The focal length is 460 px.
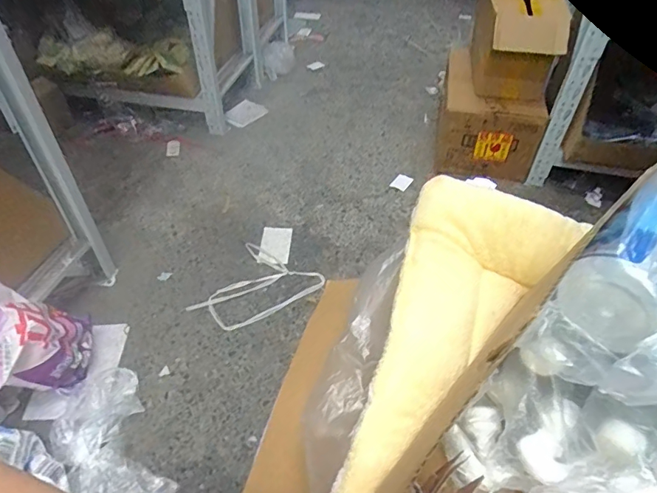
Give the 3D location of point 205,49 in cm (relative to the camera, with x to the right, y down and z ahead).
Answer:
(-36.9, -59.3, 139.5)

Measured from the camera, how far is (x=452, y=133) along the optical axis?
1.335m

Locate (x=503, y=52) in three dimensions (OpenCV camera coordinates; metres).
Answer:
(0.453, -0.503, 1.204)

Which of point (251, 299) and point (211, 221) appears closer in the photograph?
point (251, 299)

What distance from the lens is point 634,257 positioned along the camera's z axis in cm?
29.1

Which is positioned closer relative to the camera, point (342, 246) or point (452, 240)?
point (452, 240)

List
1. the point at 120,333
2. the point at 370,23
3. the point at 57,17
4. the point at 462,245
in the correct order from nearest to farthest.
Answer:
the point at 462,245 → the point at 120,333 → the point at 57,17 → the point at 370,23

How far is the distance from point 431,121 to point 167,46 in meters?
0.936

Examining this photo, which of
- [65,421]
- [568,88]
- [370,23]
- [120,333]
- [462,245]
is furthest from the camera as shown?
[370,23]

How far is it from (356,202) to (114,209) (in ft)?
2.235

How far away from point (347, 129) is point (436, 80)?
53.7 cm

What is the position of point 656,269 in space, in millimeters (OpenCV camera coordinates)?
(199, 14, 282)

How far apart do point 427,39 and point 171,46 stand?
126.2 centimetres

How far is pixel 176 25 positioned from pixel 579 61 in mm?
1233

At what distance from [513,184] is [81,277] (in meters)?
1.212

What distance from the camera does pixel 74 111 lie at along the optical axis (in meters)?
1.542

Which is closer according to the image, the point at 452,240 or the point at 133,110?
the point at 452,240

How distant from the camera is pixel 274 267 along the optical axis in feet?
3.730

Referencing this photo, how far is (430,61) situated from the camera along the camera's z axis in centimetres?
205.2

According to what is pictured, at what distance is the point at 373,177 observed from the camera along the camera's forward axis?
1427 millimetres

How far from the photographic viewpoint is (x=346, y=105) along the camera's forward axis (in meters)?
1.755

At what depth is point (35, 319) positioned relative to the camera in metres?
0.805

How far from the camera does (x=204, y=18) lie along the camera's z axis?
4.500ft
